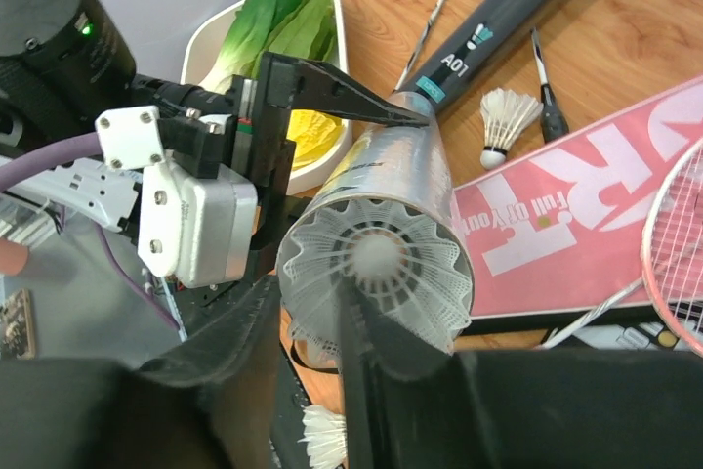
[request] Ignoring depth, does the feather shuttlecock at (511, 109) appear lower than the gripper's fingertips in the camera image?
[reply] no
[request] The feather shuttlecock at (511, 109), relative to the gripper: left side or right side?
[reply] right
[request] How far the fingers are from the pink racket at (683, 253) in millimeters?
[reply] 387
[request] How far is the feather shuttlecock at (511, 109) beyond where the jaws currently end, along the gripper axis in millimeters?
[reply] 313
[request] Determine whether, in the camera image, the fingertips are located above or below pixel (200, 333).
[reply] above
